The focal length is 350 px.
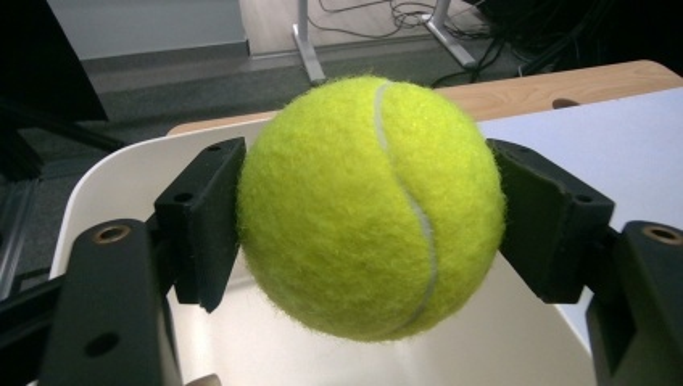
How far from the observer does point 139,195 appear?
19.6 cm

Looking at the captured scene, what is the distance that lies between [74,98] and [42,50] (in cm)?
16.6

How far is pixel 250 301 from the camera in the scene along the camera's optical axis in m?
0.28

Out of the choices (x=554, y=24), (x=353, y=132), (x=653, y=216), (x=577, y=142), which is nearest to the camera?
(x=353, y=132)

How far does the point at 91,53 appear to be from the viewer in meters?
1.53

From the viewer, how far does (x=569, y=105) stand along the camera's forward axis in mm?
512

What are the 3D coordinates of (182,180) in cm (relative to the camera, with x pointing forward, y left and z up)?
(8.4, 3.8, 0.3)

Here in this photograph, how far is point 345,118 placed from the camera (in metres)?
0.08

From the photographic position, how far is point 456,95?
50.8cm

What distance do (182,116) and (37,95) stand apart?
1.467ft

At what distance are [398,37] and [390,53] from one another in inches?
7.29

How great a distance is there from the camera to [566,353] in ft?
0.44

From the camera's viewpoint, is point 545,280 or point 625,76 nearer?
point 545,280

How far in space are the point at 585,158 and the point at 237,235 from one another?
44.3cm

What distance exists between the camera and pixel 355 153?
76 millimetres

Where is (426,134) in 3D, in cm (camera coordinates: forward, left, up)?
(7.9, -1.9, 1.3)

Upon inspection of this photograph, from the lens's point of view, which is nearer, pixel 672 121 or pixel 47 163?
pixel 672 121

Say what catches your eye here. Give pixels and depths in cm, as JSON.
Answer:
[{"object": "tennis ball", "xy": [371, 206], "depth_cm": 7.4}]
